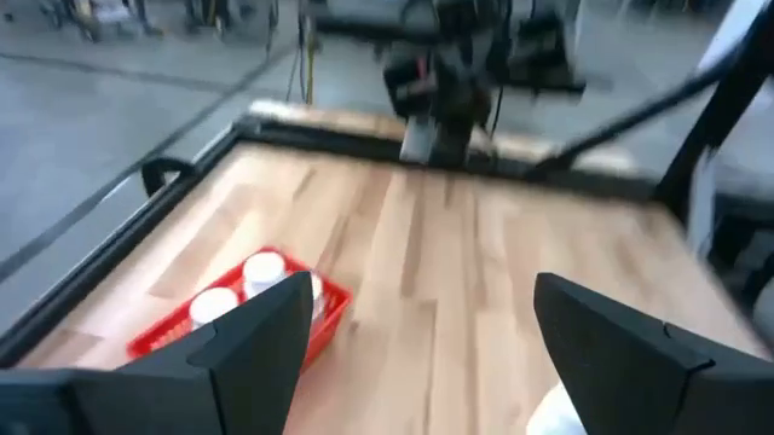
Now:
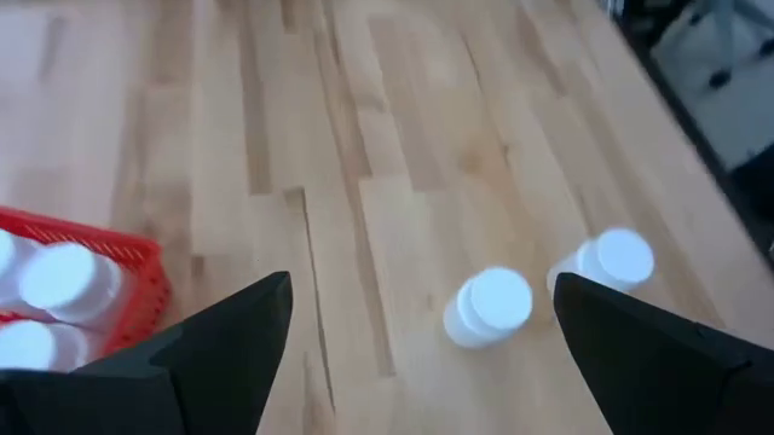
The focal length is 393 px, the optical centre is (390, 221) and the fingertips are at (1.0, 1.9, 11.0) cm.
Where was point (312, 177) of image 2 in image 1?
[444, 297]
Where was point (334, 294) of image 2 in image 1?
[442, 382]
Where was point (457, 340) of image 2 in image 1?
out of view
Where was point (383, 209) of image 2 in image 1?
[491, 335]
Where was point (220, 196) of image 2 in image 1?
[379, 290]
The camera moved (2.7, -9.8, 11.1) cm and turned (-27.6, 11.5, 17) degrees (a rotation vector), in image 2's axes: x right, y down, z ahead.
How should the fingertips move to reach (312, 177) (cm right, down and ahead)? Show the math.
In image 1: (444, 297)
Lens distortion: small
With the camera's turn undone = (444, 297) rotated by (27.6, -11.5, -17) degrees = (356, 98)
Disparity in y = 98 - 177 = -79 px
Pixels from centre = 98 - 221 = -123 px
Depth = (focal length * move down - pixels from centre * move ahead) / disparity = (393 * (-9.8) - (-123) * 11.1) / (-79) = (-3851.4 - (-1365.3)) / (-79) = -2486.1 / (-79) = 31.5 cm
Right of the camera = (x - centre x) * depth / focal length = (312 - 390) * 31.5 / 393 = -6.3 cm
Down from the camera = (y - centre y) * depth / focal length = (177 - 221) * 31.5 / 393 = -3.5 cm
Offset = (right, down, depth) - fingertips = (-6.3, -3.5, 31.5) - (1.0, 1.9, 11.0) = (-7.3, -5.4, 20.5) cm
Would closing now pinch that exact spot? no
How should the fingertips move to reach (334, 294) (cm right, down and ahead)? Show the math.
In image 1: (442, 382)
Lens distortion: small
With the camera's turn undone = (442, 382) rotated by (27.6, -11.5, -17) degrees = (376, 177)
Disparity in y = 177 - 294 = -117 px
Pixels from centre = 177 - 221 = -44 px
Depth = (focal length * move down - pixels from centre * move ahead) / disparity = (393 * (-9.8) - (-44) * 11.1) / (-117) = (-3851.4 - (-488.4)) / (-117) = -3363 / (-117) = 28.7 cm
Right of the camera = (x - centre x) * depth / focal length = (334 - 390) * 28.7 / 393 = -4.1 cm
Down from the camera = (y - centre y) * depth / focal length = (294 - 221) * 28.7 / 393 = 5.3 cm
Offset = (right, down, depth) - fingertips = (-4.1, 5.3, 28.7) - (1.0, 1.9, 11.0) = (-5.1, 3.4, 17.7) cm
Would closing now pinch that exact spot? no
